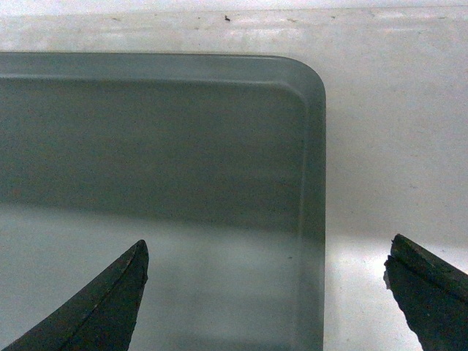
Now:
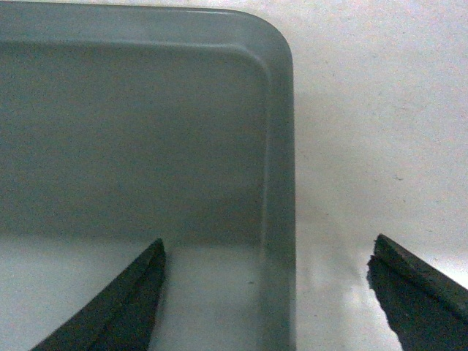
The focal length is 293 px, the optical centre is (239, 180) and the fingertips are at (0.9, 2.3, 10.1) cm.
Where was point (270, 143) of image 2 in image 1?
[307, 160]
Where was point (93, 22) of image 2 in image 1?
[166, 65]
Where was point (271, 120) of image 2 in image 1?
[307, 140]
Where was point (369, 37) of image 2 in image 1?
[390, 75]
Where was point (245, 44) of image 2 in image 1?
[287, 81]
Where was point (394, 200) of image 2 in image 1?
[409, 204]
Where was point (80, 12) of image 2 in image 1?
[158, 59]
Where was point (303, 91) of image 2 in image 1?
[333, 116]
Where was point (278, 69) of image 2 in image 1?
[314, 100]
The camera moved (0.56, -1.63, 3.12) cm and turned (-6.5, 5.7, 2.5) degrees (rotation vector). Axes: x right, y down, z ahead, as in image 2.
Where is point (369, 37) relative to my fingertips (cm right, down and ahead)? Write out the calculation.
Match in image 1: (390, 75)
Lens distortion: small
Without the rotation = (390, 75) rotated by (6.5, -5.7, -2.5) degrees = (356, 35)
Parallax in x = 356 − 369 = -13 px
Pixels from centre = 356 − 239 = 117 px
Depth = (focal length × move right − pixels from centre × move ahead) ÷ parallax = (293 × 0.56 − 117 × 3.12) ÷ (-13) = (164.08 − 365.04) ÷ (-13) = -200.96 ÷ (-13) = 15.5 cm
Right of the camera = (x − centre x) × depth ÷ focal length = (369 − 239) × 15.5 ÷ 293 = 6.9 cm
Down from the camera = (y − centre y) × depth ÷ focal length = (37 − 180) × 15.5 ÷ 293 = -7.6 cm
Offset = (right, down, depth) − fingertips = (6.9, -7.6, 15.5) − (0.9, 2.3, 10.1) = (6.0, -9.9, 5.4) cm
If I closed now, would that point be between the fingertips? no
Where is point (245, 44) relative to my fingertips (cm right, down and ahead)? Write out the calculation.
Match in image 1: (287, 81)
Lens distortion: small
Without the rotation = (287, 81) rotated by (6.5, -5.7, -2.5) degrees = (254, 42)
Parallax in x = 254 − 245 = 9 px, too small to triangulate
Estimated depth ≈ 14.4 cm
Right of the camera = (x − centre x) × depth ÷ focal length = (245 − 239) × 14.4 ÷ 293 = 0.3 cm
Down from the camera = (y − centre y) × depth ÷ focal length = (44 − 180) × 14.4 ÷ 293 = -6.7 cm
Offset = (right, down, depth) − fingertips = (0.3, -6.7, 14.4) − (0.9, 2.3, 10.1) = (-0.6, -9.0, 4.3) cm
If I closed now, would that point be between the fingertips? no
